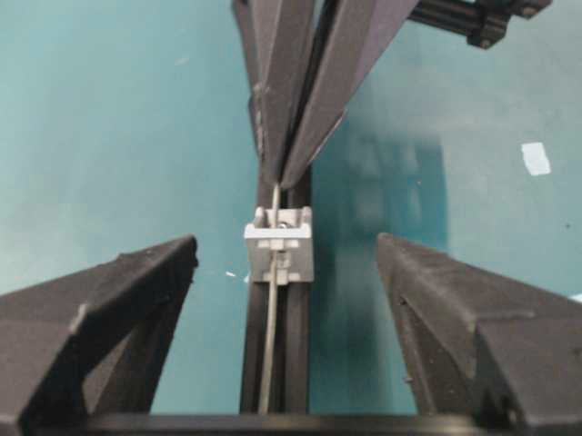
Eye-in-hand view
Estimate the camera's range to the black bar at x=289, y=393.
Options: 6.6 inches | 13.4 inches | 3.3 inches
6.6 inches
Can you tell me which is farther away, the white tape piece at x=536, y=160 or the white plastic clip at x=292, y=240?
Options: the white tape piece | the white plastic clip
the white tape piece
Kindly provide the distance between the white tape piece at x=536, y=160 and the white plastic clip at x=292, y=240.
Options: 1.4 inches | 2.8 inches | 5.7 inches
5.7 inches
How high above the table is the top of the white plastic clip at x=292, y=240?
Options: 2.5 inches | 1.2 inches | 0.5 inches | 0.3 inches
2.5 inches
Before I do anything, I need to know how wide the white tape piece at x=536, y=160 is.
0.4 inches
